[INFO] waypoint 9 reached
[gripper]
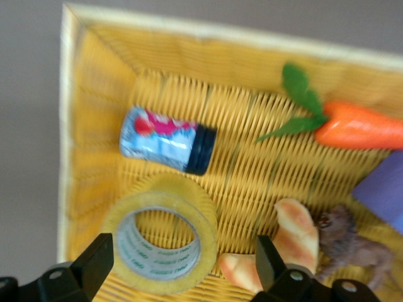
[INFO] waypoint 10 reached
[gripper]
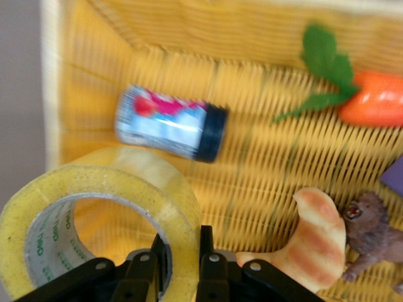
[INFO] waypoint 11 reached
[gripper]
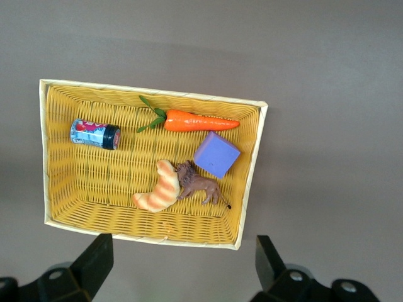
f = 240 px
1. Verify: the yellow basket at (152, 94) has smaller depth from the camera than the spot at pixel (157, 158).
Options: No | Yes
Yes
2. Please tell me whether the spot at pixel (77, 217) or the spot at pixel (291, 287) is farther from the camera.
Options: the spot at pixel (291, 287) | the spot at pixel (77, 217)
the spot at pixel (77, 217)
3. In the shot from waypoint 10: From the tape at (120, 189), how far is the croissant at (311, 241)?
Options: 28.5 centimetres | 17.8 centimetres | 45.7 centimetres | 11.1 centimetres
17.8 centimetres
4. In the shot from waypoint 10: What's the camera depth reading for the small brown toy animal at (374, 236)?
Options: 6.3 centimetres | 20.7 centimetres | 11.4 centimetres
20.7 centimetres
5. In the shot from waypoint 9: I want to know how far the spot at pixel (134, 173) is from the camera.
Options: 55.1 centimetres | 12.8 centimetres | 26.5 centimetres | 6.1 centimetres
26.5 centimetres
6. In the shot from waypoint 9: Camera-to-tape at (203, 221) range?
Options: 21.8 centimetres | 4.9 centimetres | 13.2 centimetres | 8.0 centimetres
21.8 centimetres
